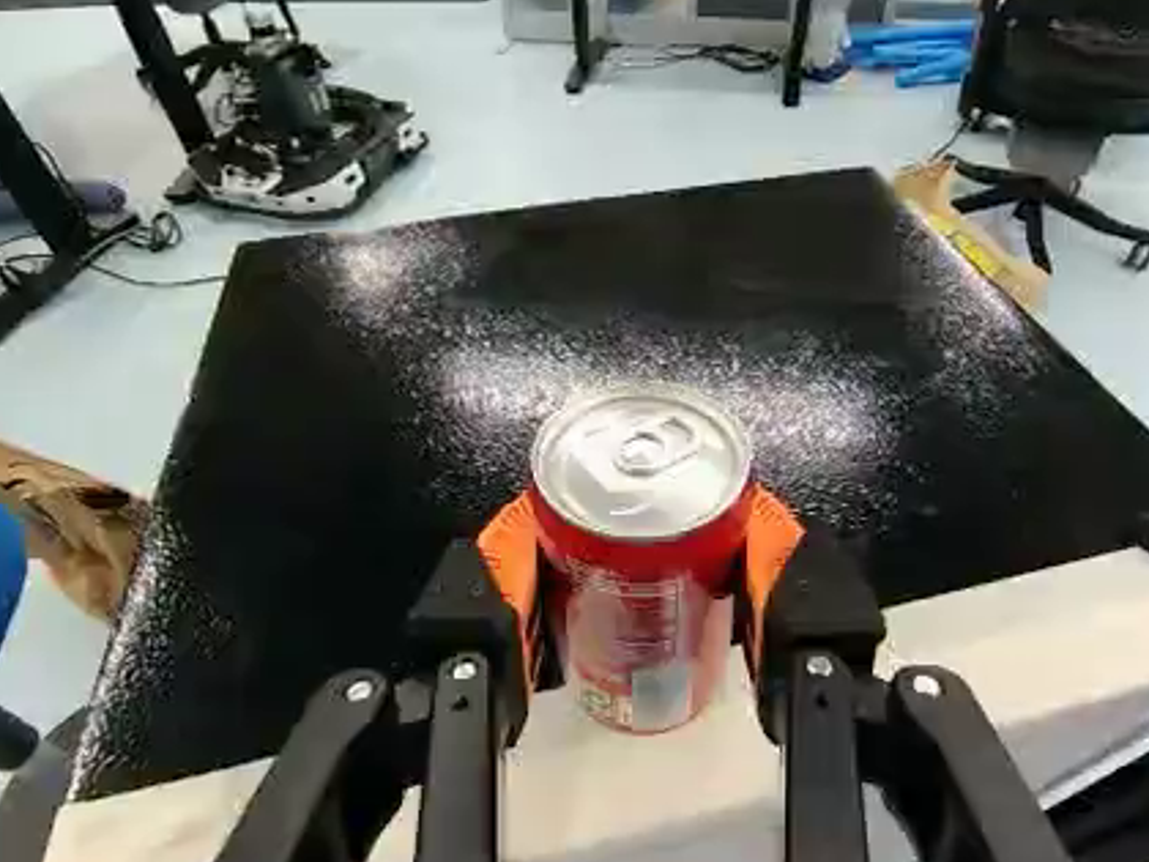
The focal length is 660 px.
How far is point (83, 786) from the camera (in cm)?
21.1
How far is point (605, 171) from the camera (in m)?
2.183
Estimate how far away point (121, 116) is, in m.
2.524
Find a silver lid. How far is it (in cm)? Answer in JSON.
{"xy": [644, 461], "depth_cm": 16.4}
